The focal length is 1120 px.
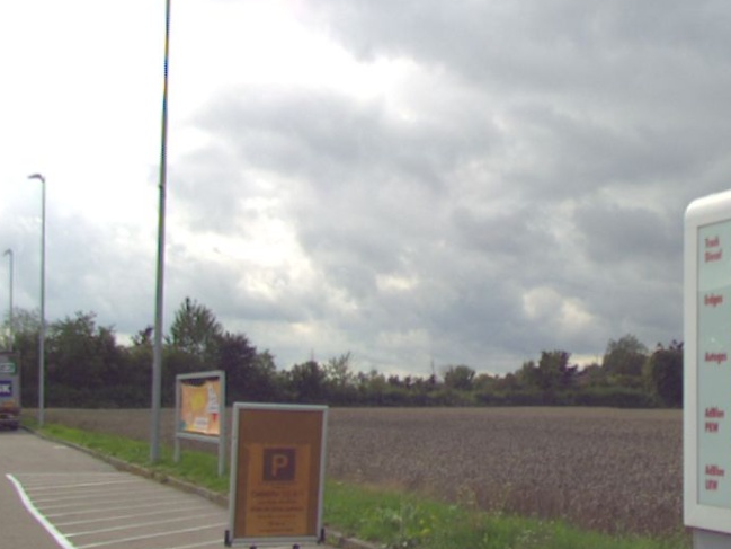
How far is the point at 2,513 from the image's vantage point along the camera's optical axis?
1557 centimetres

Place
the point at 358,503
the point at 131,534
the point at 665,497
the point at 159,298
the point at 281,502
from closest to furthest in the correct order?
the point at 281,502
the point at 665,497
the point at 131,534
the point at 358,503
the point at 159,298

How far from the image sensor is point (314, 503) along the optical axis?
10.2 metres

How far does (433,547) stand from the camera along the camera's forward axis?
996cm

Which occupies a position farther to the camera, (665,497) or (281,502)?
(665,497)

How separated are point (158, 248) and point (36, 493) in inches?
279

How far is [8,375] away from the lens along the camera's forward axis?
57602 millimetres

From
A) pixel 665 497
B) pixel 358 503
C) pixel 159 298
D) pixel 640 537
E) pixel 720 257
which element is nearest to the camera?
pixel 720 257

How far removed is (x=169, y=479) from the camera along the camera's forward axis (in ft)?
70.9

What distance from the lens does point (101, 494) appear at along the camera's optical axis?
64.1 ft

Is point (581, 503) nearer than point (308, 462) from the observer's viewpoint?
No

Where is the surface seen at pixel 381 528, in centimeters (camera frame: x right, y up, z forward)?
(18, -264, 1181)

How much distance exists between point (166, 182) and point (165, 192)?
25cm

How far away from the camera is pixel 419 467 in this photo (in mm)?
17929

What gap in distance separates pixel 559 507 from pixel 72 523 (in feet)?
20.8

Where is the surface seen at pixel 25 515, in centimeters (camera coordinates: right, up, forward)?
(-459, -319, 1527)

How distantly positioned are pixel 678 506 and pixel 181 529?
6368 mm

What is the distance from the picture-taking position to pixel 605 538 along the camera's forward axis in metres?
9.38

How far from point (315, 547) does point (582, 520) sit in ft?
9.90

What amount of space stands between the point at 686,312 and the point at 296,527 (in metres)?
4.74

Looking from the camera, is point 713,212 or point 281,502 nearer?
point 713,212

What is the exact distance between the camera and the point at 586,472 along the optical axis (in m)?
13.5

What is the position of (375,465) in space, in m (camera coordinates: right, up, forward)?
(0.18, -3.18, 19.06)
